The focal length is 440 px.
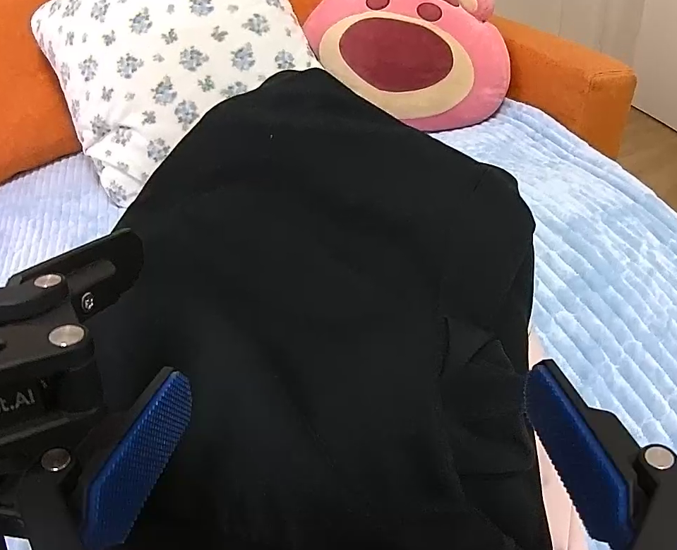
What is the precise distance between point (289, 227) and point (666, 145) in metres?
1.725

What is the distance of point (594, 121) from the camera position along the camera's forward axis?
1.818 feet

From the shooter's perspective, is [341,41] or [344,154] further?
[341,41]

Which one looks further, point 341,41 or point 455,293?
point 341,41

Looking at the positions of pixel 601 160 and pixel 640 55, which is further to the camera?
pixel 640 55

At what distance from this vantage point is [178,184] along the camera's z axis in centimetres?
25.9

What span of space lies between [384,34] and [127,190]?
421mm

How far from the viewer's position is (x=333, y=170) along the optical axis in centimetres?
24.4

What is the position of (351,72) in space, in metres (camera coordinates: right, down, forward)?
(0.017, -0.296, 0.592)

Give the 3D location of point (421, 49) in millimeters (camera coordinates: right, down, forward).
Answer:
(117, -324, 564)

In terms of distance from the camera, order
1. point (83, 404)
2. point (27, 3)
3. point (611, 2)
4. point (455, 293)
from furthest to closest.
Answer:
point (611, 2) → point (27, 3) → point (455, 293) → point (83, 404)

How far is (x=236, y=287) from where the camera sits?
21.6 cm

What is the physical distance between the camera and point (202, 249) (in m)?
0.229

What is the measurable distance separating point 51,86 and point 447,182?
691 millimetres

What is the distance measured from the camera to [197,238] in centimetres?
23.4

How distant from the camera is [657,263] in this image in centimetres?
36.0

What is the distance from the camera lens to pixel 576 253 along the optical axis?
1.278 feet

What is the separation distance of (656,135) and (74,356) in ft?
6.262

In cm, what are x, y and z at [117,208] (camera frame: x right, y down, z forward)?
(-27.9, -7.9, 49.6)

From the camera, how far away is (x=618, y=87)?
525mm

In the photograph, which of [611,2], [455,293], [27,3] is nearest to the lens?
[455,293]

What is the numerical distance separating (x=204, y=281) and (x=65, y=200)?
44.5 cm

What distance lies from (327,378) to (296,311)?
0.126 feet
